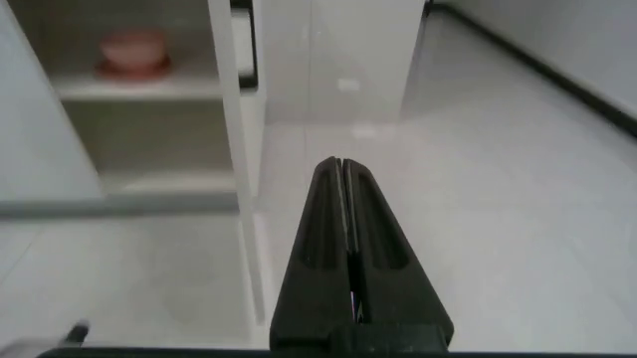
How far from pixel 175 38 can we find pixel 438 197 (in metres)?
1.017

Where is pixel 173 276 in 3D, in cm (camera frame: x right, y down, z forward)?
(-37.4, 25.1, 84.8)

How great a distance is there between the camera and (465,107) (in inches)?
66.78

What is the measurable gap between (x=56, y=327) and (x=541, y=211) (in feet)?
4.777

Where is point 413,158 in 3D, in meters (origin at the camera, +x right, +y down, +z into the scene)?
(0.391, -0.089, 1.342)

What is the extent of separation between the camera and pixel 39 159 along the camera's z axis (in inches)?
30.80

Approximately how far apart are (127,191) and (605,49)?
2127mm

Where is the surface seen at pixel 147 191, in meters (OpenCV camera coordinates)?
(-0.459, 0.030, 0.880)

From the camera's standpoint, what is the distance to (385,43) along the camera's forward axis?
4.275ft

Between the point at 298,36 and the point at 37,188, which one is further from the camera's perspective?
the point at 298,36

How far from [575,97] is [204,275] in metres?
2.128

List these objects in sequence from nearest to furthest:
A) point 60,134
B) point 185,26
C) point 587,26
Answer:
point 60,134 → point 185,26 → point 587,26

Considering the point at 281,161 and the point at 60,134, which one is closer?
the point at 60,134

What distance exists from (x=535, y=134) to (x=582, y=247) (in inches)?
26.96

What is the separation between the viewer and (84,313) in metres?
0.758

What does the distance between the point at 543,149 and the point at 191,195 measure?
4.816ft

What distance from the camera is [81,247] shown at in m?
0.900

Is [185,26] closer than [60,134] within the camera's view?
No

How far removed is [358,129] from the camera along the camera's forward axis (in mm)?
1477

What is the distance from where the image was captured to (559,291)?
90.7cm

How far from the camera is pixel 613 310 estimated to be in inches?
34.36

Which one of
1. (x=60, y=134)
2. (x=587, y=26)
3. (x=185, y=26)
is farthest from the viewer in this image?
(x=587, y=26)

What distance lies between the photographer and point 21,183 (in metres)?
0.821
